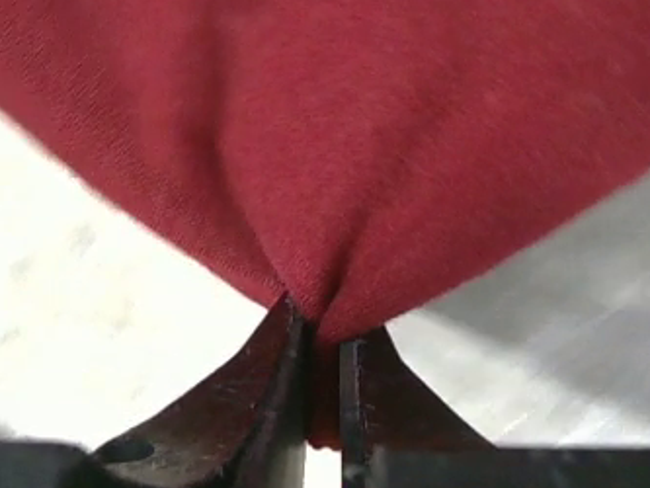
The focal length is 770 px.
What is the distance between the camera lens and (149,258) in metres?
0.190

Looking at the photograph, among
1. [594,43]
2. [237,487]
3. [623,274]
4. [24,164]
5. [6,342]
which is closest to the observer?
[237,487]

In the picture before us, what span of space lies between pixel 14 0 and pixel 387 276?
9.3cm

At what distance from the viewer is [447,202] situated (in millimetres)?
136

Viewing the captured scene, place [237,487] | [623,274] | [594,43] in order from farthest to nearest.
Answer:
[623,274] → [594,43] → [237,487]

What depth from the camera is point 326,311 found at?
134 mm

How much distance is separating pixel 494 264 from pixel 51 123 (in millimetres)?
96

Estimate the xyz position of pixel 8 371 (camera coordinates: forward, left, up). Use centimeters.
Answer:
(23.6, 9.5, -3.8)

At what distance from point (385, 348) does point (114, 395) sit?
0.433ft

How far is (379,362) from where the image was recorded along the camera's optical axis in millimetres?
105

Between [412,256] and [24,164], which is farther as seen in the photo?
[24,164]

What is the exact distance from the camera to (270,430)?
0.295ft

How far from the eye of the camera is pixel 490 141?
5.14 inches

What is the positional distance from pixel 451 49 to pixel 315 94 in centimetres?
2.7

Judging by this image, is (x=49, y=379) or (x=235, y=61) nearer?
(x=235, y=61)

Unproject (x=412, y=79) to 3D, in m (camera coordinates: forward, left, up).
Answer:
(0.132, -0.015, 0.029)

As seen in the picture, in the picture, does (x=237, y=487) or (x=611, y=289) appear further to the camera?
(x=611, y=289)

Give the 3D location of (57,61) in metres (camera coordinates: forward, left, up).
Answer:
(0.156, 0.054, 0.037)

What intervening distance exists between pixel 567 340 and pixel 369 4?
0.077m

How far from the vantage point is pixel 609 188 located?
132mm

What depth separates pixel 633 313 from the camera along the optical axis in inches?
5.74

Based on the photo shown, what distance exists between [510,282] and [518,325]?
0.010m

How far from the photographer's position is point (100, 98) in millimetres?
155
